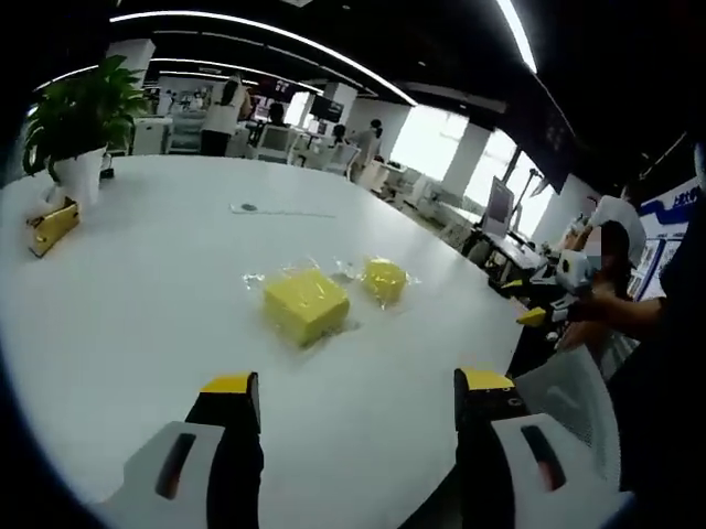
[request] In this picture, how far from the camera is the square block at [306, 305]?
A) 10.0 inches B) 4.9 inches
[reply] A)
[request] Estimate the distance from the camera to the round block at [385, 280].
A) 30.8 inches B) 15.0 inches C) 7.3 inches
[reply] B)
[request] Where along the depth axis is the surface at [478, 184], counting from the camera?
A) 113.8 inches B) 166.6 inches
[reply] B)
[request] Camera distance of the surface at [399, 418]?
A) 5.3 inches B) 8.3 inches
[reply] B)
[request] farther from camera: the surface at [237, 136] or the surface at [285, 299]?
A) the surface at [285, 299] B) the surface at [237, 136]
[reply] B)
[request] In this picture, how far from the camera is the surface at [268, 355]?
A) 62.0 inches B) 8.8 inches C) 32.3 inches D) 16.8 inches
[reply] B)
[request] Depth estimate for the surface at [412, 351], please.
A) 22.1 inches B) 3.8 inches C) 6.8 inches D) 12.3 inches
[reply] D)
